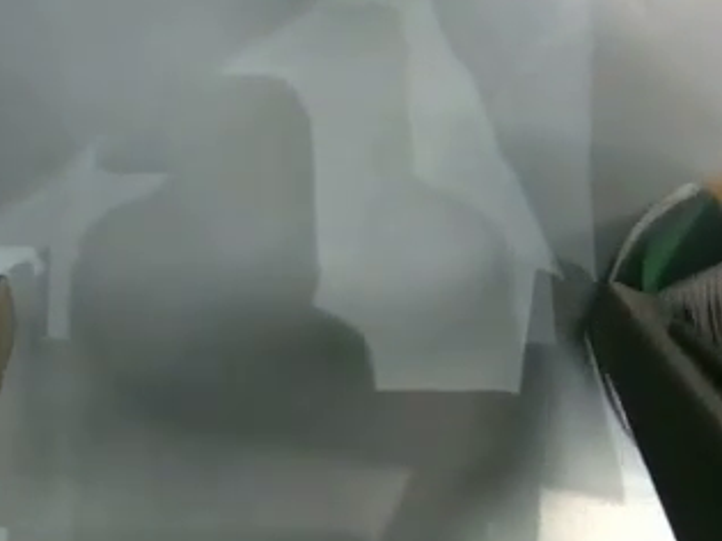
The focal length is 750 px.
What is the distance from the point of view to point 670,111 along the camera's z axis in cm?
17.1

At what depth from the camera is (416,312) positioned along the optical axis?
15.3cm

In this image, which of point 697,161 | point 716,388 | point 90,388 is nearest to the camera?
point 716,388

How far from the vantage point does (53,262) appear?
145mm

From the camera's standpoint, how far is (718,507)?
0.099 metres

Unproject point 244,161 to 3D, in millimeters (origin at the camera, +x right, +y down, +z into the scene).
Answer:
(-24, -22, 155)

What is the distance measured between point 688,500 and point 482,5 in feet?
0.363

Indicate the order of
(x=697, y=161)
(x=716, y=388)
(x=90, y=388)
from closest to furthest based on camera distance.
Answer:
(x=716, y=388)
(x=90, y=388)
(x=697, y=161)

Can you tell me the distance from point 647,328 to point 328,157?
0.070 meters

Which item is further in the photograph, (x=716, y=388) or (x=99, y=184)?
(x=99, y=184)

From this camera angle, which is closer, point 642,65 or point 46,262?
point 46,262

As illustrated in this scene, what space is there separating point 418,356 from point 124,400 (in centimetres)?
5.8

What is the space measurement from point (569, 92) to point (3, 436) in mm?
136

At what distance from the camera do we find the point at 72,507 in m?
0.134

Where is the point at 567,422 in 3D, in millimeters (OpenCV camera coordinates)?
(40, 30, 152)

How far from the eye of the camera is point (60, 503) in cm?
13.3

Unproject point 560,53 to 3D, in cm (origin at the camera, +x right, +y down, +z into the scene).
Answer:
(4.1, -4.6, 17.2)

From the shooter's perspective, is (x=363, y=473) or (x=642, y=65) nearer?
(x=363, y=473)

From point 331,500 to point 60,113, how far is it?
3.78 inches

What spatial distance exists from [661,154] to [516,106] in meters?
0.031

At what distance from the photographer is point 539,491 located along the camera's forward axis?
0.488ft

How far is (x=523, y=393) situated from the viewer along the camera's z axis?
0.153 meters

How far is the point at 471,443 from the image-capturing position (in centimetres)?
14.9
